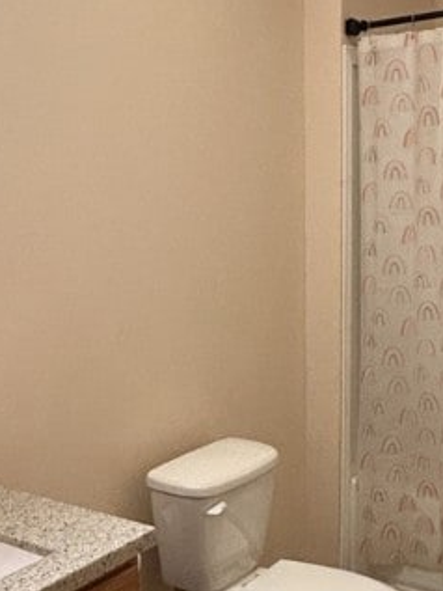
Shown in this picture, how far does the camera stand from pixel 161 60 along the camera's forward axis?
7.43 ft

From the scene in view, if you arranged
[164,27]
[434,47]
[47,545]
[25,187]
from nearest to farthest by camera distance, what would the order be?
1. [47,545]
2. [25,187]
3. [164,27]
4. [434,47]

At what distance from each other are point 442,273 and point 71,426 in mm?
1356

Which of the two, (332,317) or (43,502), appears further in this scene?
(332,317)

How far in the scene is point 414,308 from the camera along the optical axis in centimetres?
285

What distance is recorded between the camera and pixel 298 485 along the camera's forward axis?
2.98m

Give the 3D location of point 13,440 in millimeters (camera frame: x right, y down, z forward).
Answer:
(-465, 325, 1888)

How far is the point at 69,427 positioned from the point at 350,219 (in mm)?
1312

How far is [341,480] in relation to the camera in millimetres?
2946

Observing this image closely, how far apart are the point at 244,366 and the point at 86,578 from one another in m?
1.35

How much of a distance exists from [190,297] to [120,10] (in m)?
0.77

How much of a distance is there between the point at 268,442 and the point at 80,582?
4.94 feet

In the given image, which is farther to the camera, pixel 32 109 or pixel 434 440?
pixel 434 440

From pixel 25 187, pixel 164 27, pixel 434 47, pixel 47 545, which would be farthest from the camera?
pixel 434 47

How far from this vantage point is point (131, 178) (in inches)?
86.0

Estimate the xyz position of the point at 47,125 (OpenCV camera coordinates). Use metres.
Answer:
(-0.39, -0.38, 1.94)

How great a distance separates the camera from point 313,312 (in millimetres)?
2950

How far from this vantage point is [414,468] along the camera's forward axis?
9.55 feet

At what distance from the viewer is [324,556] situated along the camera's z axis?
9.91 feet

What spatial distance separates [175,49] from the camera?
2.31 metres

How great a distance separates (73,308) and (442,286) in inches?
51.4

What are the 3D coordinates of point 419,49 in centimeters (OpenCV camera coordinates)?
(60, -75, 275)

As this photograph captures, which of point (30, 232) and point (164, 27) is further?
point (164, 27)
